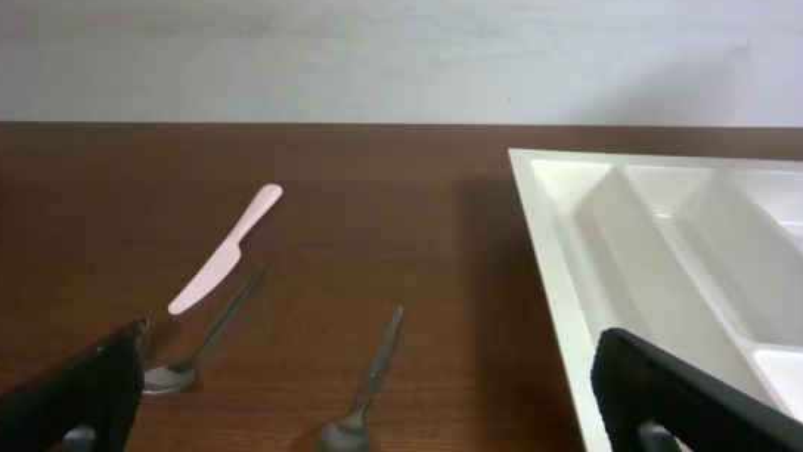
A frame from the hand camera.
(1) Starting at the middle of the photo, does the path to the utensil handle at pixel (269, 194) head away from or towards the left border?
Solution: Towards
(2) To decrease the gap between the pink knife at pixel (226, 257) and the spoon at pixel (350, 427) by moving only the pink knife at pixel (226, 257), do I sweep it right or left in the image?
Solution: Right
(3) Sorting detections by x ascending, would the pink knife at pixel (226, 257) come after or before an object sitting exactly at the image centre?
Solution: Before
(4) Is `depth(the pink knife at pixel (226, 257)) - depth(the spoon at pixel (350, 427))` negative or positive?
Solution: Positive
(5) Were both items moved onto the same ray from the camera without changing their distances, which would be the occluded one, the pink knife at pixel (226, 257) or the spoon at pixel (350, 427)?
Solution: The pink knife
